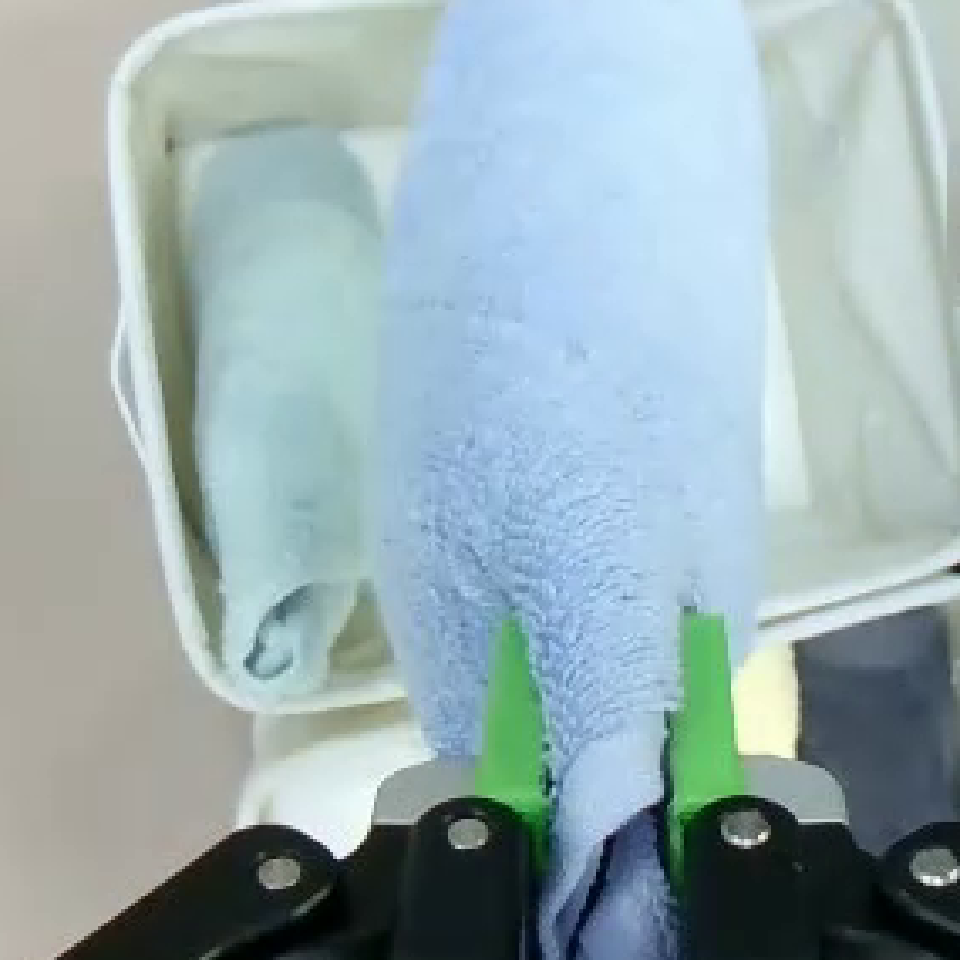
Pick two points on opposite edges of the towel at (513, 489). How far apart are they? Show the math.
Real size ~ 5.3 cm
Opposite edges: (378, 487), (758, 495)
Size in pixels = sqrt((758 - 378)**2 + (495 - 487)**2) = 380 px
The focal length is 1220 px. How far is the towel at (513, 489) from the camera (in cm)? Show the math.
Distance from the camera = focal length * real size / size in pixels = 1220 * 5.3 / 380 = 17.0 cm
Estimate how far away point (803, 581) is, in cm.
44.4
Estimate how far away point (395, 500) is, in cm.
16.7
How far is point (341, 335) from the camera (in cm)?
39.7
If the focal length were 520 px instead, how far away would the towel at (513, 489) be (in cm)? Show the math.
Distance from the camera = focal length * real size / size in pixels = 520 * 5.3 / 380 = 7.3 cm
